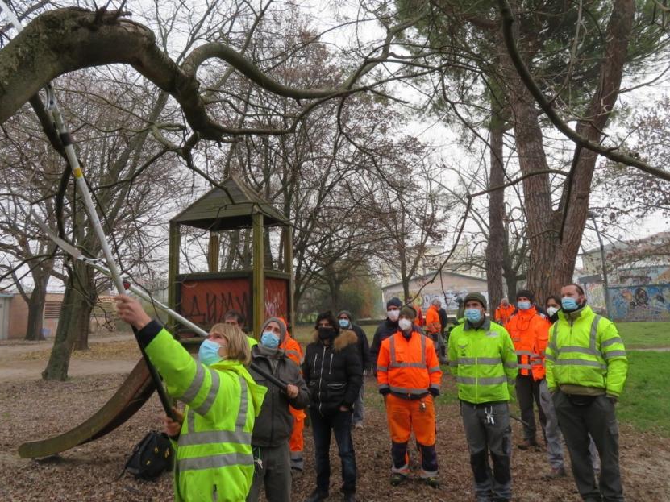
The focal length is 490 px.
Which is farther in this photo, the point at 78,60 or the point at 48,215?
the point at 48,215

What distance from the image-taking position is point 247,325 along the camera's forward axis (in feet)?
20.9

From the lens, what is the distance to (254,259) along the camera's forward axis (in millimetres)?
6541

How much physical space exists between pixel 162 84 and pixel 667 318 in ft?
133

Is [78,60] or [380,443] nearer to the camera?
[78,60]

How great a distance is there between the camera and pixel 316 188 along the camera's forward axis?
49.3 feet

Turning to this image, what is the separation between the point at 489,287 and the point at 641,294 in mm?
29808

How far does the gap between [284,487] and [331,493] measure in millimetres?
1403

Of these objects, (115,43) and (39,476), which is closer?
(115,43)

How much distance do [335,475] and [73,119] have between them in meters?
6.74

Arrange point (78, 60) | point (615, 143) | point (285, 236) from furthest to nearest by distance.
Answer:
point (285, 236) → point (615, 143) → point (78, 60)

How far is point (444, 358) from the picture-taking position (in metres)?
14.7

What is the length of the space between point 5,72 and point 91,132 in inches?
401

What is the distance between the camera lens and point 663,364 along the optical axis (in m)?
12.8

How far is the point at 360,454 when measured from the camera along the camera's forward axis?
6.12 metres

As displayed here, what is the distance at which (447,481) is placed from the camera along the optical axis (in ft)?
17.0

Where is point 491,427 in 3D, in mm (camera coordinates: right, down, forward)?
(1405, 1591, 4479)

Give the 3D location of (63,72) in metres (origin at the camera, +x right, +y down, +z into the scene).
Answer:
(-1.58, -1.04, 2.83)

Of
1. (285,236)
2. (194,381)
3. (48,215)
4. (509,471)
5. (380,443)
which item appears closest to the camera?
(194,381)

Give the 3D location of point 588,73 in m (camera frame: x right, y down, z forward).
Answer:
(3.68, -2.58, 7.27)

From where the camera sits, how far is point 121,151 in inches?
521

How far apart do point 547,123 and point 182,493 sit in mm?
8790

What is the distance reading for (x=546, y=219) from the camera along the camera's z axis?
7.65 meters
